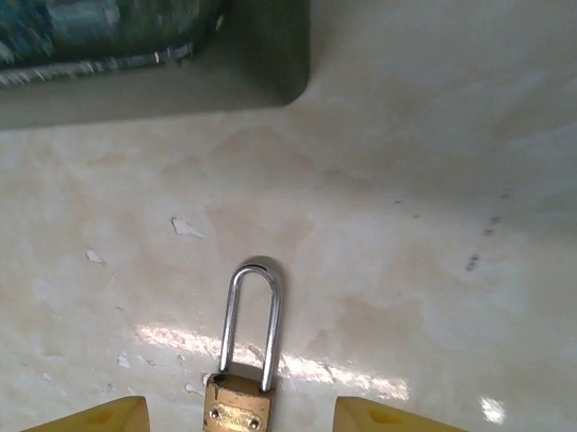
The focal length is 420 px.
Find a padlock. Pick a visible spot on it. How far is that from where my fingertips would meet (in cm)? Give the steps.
Where the fingertips would meet: pixel (241, 418), depth ≈ 9.3 cm
Padlock: pixel (240, 403), depth ≈ 17.8 cm
Ahead = object depth − fingertip depth = 17.8 − 9.3 = 8.5 cm
Right of the fingertips ≈ 0.0 cm
Down from the fingertips ≈ 2.6 cm
Total distance = √(ahead² + right² + down²) = √(8.5² + 0.0² + 2.6²) = 8.9 cm
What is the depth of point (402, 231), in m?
0.15
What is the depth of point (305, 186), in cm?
16.2
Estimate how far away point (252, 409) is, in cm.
17.7
